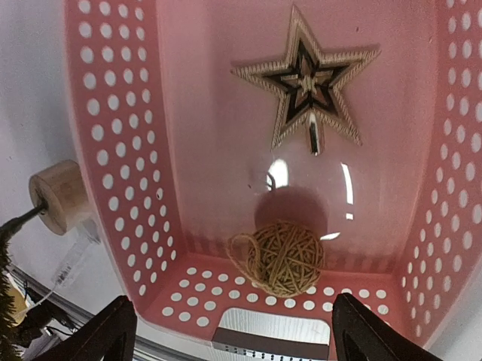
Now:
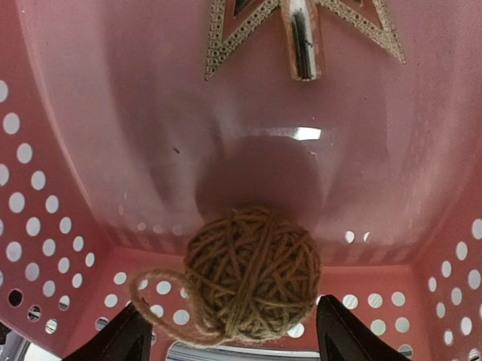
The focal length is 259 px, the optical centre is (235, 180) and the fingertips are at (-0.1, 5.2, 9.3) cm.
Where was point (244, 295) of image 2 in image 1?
[281, 255]
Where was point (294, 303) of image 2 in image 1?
[307, 263]
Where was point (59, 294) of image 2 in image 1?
[152, 270]
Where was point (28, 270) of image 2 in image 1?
[143, 245]
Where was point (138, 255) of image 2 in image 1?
[205, 258]
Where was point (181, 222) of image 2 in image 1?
[242, 231]
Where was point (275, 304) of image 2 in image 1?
[297, 261]
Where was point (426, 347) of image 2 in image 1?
[400, 324]
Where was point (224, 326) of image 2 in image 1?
[268, 277]
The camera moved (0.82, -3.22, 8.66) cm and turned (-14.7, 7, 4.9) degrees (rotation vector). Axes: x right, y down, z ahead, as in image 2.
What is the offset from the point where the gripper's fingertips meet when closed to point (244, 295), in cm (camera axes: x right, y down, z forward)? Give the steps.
Match in image 1: (281, 255)
Lens distortion: small
Corrected for the turn = (281, 255) rotated by (14.7, -7, -4.9) degrees = (251, 183)
Parallax in y = 183 - 295 = -112 px
Pixels from centre = 183 - 180 = 3 px
Depth = (focal length · move down - pixels from centre · move ahead) / parallax = (259 · (-3.22) - 3 · 8.66) / (-112) = (-833.98 - 25.98) / (-112) = -859.96 / (-112) = 7.7 cm
Right of the camera ≈ 0.3 cm
Down from the camera ≈ 3.6 cm
From the fingertips = (right, down, depth) - fingertips = (0.3, 3.6, 7.7) - (-0.1, 5.2, 9.3) = (0.4, -1.6, -1.6) cm
Is that point where the fingertips would close? no
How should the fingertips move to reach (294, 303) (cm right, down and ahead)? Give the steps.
Match in image 1: (307, 263)
Lens distortion: noticeable, but triangulation still works here
Corrected for the turn = (307, 263) rotated by (14.7, -7, -4.9) degrees = (275, 188)
Parallax in y = 188 - 303 = -115 px
Pixels from centre = 188 - 180 = 8 px
Depth = (focal length · move down - pixels from centre · move ahead) / parallax = (259 · (-3.22) - 8 · 8.66) / (-115) = (-833.98 - 69.28) / (-115) = -903.26 / (-115) = 7.9 cm
Right of the camera ≈ 1.9 cm
Down from the camera ≈ 4.1 cm
From the fingertips = (right, down, depth) - fingertips = (1.9, 4.1, 7.9) - (-0.1, 5.2, 9.3) = (2.0, -1.1, -1.4) cm
Is that point where the fingertips would close? maybe
